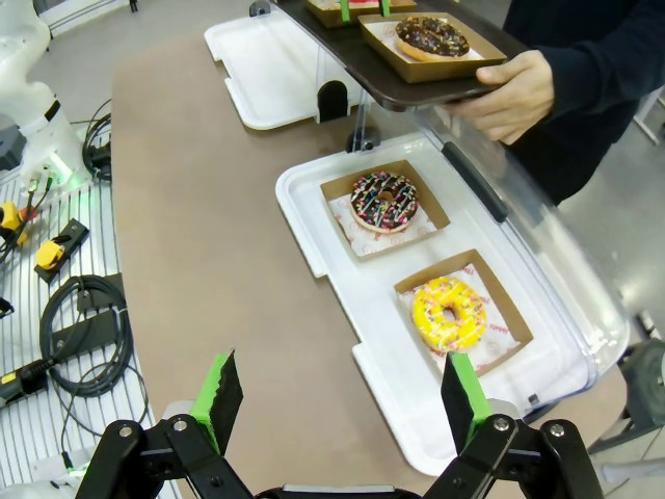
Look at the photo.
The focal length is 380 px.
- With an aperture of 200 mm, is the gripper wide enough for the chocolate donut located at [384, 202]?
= Yep.
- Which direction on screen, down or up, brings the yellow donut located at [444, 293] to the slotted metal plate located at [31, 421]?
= down
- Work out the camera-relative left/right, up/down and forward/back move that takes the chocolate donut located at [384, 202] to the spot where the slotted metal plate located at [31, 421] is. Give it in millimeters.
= left 629, down 379, back 19
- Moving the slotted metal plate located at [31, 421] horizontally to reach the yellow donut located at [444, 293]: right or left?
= right
